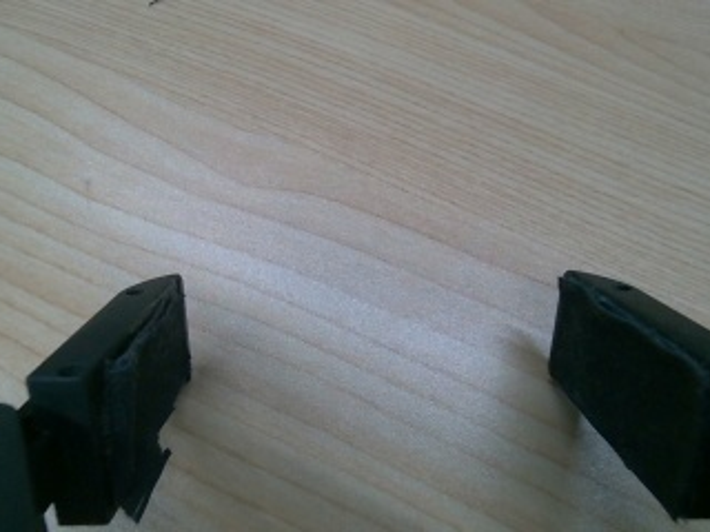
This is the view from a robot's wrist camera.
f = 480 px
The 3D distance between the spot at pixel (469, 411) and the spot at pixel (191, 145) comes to 100 mm.
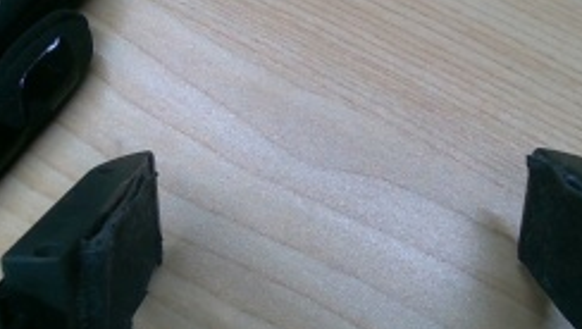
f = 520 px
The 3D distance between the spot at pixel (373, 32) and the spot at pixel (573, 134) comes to 54 mm.
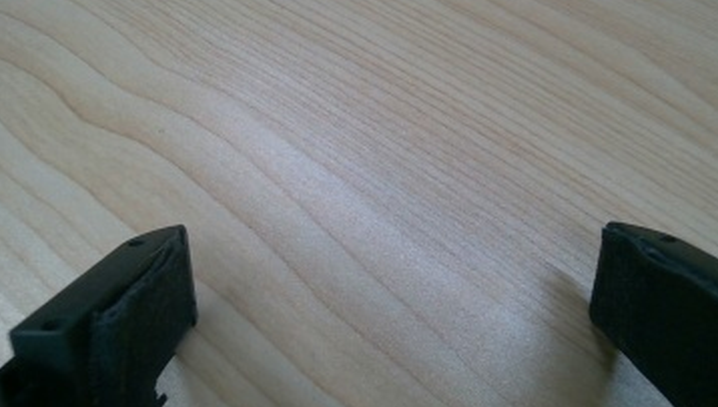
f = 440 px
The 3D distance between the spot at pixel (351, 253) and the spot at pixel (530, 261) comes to 43 mm.
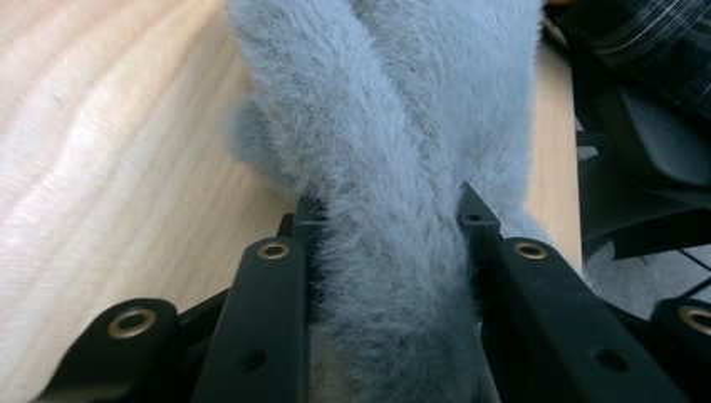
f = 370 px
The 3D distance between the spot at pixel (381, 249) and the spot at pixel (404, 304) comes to 13 mm.
